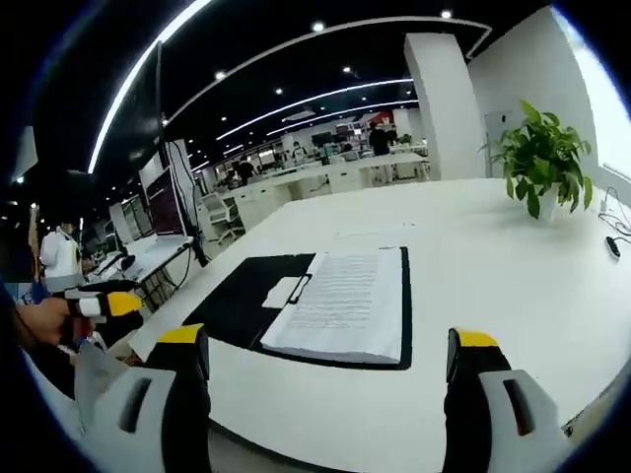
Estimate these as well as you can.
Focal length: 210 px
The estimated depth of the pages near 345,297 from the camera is 0.36 m.
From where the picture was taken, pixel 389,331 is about 0.26 m away.
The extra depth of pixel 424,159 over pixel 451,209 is 1.53 m.
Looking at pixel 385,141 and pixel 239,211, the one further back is pixel 385,141.
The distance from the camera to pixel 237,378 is 0.25 m.
